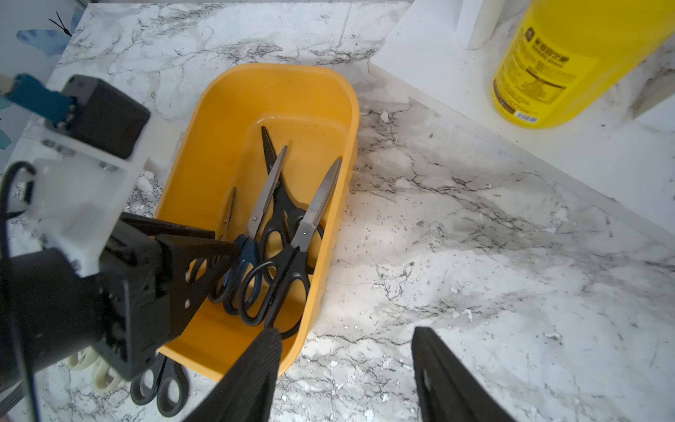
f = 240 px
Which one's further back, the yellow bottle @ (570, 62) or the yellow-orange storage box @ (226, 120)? The yellow-orange storage box.
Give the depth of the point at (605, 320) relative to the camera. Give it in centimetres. 17.8 centimetres.
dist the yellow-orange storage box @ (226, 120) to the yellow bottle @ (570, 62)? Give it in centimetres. 27.6 centimetres.
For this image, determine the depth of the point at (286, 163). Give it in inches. 10.1 inches.
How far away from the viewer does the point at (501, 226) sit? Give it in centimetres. 20.8 centimetres.
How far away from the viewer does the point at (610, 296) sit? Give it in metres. 0.181 metres.
